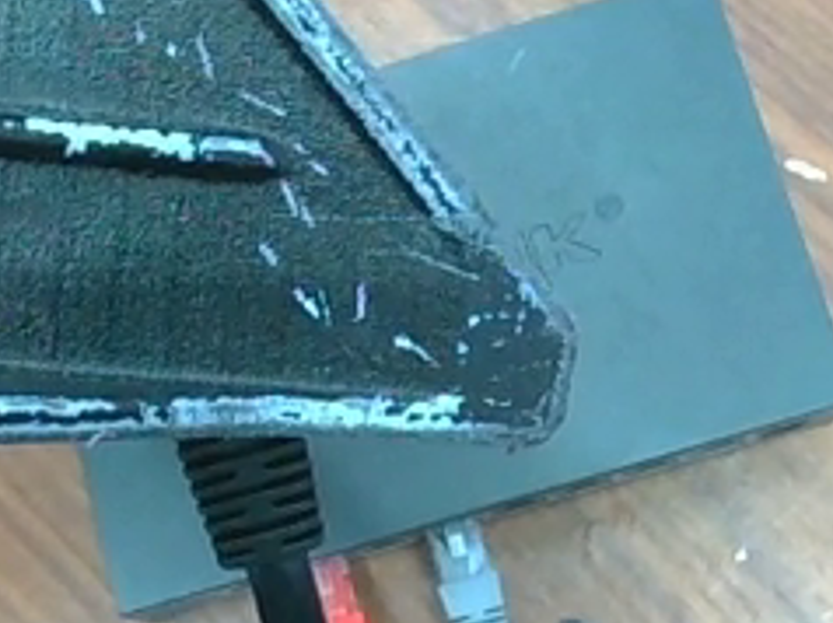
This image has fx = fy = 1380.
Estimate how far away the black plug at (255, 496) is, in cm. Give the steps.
Actual span: about 1.1 cm
Edge pixels: (198, 507), (311, 487)
Span in the image = sqrt((311 - 198)^2 + (507 - 487)^2) = 115 px
Depth = focal length * actual span / span in the image = 1380 * 1.1 / 115 = 13.2 cm
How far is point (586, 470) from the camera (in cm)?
28.1
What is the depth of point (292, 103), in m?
0.110
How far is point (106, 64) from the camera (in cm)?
10.5
